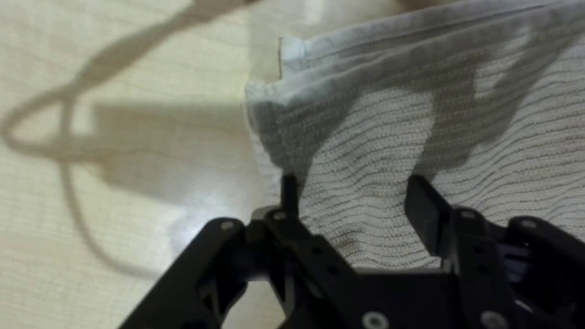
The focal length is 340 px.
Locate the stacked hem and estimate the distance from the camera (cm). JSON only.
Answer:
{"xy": [356, 50], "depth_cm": 15.2}

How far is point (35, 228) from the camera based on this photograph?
18.4 centimetres

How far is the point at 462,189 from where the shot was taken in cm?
17.8

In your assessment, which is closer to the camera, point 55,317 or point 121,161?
point 121,161

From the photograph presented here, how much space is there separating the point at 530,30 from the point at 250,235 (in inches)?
5.82

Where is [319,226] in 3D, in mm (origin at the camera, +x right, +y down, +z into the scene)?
(14, 34, 183)

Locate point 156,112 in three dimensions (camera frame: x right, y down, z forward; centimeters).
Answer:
(-6.6, -2.5, 16.2)

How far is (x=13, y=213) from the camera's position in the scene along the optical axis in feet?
0.586

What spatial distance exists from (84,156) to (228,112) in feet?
0.251

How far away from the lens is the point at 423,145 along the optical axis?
16.3 centimetres

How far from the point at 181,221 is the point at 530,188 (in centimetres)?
19.2

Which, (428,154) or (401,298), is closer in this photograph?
(401,298)

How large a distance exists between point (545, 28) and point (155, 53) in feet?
0.565

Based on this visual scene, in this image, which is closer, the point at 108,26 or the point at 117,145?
the point at 108,26

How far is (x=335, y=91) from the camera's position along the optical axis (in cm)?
14.9

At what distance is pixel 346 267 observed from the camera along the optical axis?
0.089m

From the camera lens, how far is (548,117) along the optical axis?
0.166m

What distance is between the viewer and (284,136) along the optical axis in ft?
0.506
